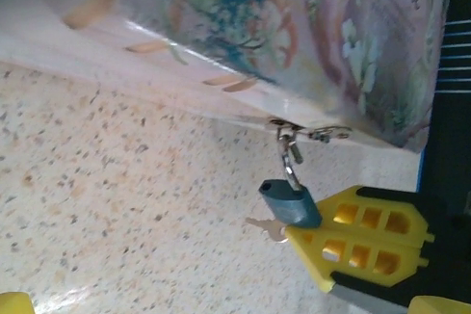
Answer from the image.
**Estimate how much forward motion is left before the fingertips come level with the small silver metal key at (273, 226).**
Looks like 0.103 meters.

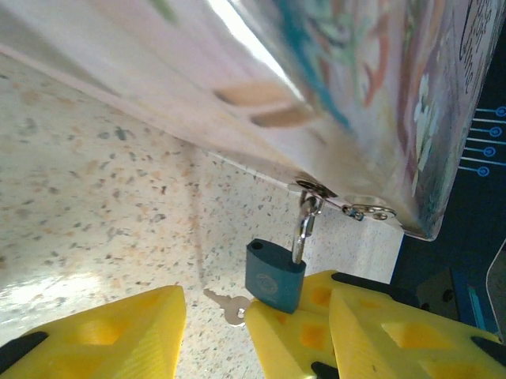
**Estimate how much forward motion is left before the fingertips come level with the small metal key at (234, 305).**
Looks like 0.032 meters.

